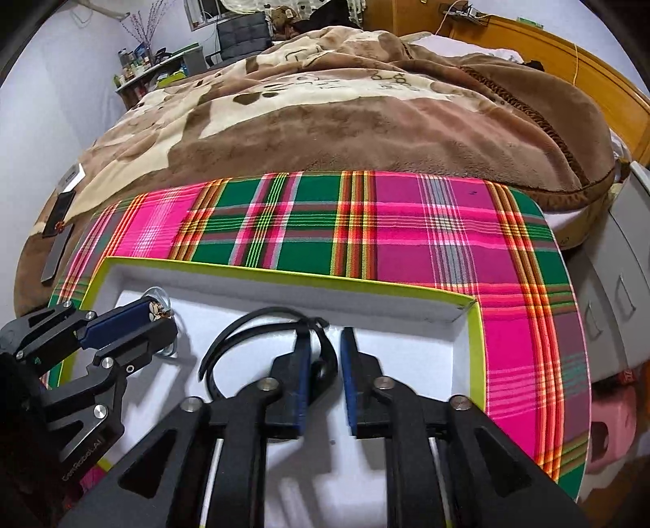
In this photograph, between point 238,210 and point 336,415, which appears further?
point 238,210

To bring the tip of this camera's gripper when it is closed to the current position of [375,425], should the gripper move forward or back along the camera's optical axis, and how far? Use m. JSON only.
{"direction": "back", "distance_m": 0.064}

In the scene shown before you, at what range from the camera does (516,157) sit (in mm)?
309

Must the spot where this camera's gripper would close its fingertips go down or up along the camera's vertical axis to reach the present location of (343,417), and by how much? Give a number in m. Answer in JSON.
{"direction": "down", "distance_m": 0.040}

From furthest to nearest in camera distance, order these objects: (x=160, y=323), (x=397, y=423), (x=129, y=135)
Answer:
(x=129, y=135), (x=160, y=323), (x=397, y=423)

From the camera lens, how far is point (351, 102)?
0.423 meters

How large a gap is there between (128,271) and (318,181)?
187 mm

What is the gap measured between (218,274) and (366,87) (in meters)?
0.588

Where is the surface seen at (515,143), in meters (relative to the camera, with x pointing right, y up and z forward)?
(0.376, 0.252, 0.330)

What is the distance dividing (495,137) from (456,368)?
0.449m

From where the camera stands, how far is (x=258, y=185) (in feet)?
0.728

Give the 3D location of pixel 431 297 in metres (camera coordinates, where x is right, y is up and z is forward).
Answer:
(0.055, -0.013, 0.118)

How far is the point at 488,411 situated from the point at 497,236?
0.135 meters

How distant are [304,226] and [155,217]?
175 mm

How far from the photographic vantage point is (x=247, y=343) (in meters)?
0.144

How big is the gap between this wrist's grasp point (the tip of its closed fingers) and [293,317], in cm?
2.9

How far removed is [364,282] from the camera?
0.121m

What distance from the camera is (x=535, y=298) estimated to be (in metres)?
0.136

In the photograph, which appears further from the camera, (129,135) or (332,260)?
(129,135)

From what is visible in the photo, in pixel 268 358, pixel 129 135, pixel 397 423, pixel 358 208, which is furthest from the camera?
pixel 129 135

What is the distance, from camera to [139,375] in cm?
13.4

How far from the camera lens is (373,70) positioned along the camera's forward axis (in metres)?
0.553

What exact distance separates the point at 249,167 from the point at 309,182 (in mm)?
189

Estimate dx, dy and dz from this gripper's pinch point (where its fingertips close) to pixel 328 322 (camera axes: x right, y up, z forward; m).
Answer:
(0.002, 0.007, 0.015)

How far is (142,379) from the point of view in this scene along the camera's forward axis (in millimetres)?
133

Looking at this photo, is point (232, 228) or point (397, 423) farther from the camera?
point (232, 228)

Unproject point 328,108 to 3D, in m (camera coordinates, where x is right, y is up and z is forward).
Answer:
(0.011, 0.322, 0.414)
